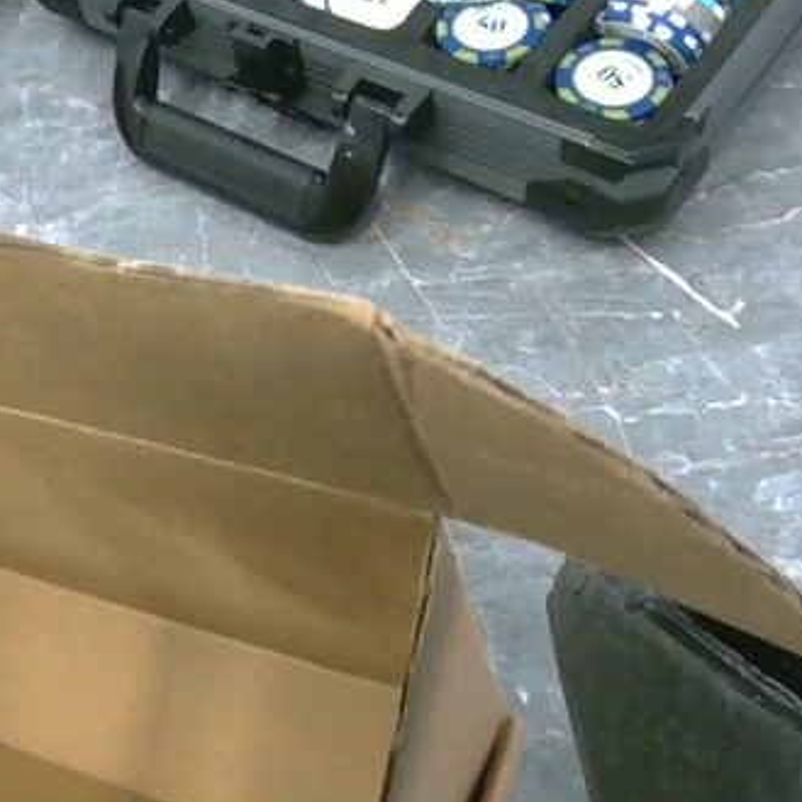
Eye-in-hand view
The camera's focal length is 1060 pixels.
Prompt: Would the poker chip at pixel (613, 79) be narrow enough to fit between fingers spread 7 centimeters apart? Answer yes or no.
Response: Yes.

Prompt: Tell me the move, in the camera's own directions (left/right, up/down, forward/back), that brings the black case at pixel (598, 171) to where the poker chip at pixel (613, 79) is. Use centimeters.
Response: right 1.0, up 3.7, forward 1.3

